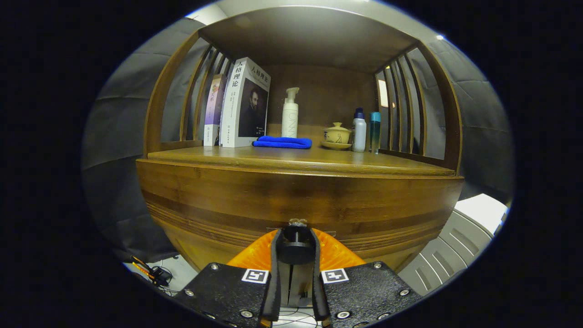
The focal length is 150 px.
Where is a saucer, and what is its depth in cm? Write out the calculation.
Location: (337, 146)
Edge pixels: (321, 144), (349, 147)
Span in the image = sqrt((349 - 321)^2 + (147 - 144)^2) = 28 px
Physical span: about 7.4 cm
Distance from the camera = focal length * physical span / span in the image = 150 * 7.4 / 28 = 39.6 cm
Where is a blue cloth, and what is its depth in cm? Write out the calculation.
Location: (266, 141)
Edge pixels: (256, 140), (311, 143)
Span in the image = sqrt((311 - 256)^2 + (143 - 140)^2) = 55 px
Physical span: about 13.5 cm
Distance from the camera = focal length * physical span / span in the image = 150 * 13.5 / 55 = 36.8 cm
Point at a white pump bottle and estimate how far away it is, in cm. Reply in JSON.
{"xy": [290, 106], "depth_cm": 36.9}
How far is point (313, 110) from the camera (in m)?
0.463
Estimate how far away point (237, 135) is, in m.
0.303
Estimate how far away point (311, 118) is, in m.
0.471
